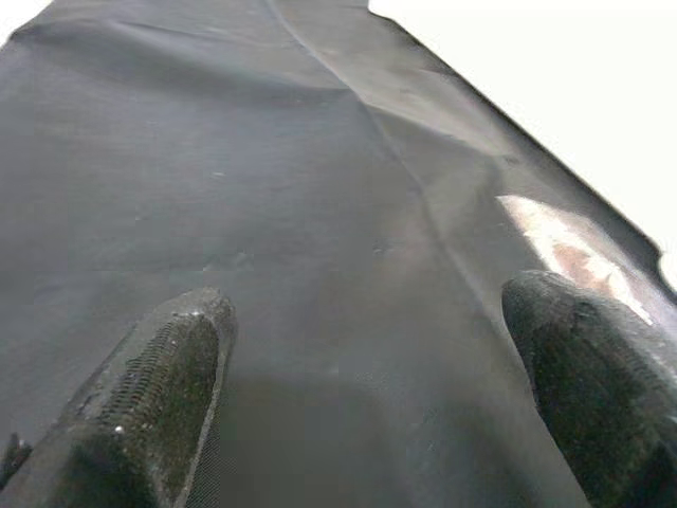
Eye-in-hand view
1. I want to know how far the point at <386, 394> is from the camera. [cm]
11.8 cm.
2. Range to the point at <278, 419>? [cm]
10.8 cm.
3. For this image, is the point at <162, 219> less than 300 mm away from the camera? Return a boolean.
True
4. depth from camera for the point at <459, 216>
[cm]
18.8 cm.
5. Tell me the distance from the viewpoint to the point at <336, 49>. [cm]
32.4 cm.
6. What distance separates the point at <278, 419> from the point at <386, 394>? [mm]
30 mm.
